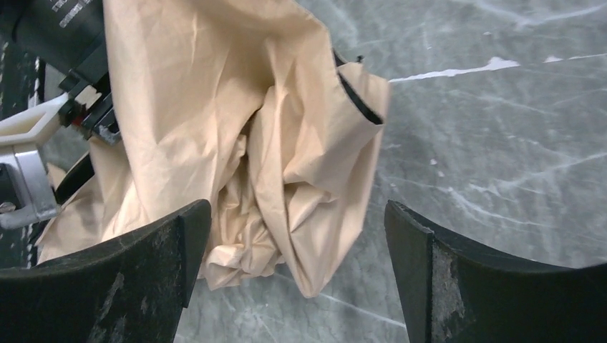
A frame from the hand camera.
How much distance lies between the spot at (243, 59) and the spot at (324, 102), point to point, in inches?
2.4 inches

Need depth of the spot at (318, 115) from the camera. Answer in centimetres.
13.7 centimetres

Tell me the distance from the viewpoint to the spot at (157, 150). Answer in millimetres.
145 millimetres

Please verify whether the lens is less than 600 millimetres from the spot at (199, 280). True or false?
True

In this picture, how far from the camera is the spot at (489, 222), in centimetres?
22.7 centimetres

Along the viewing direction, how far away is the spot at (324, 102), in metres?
0.132 metres

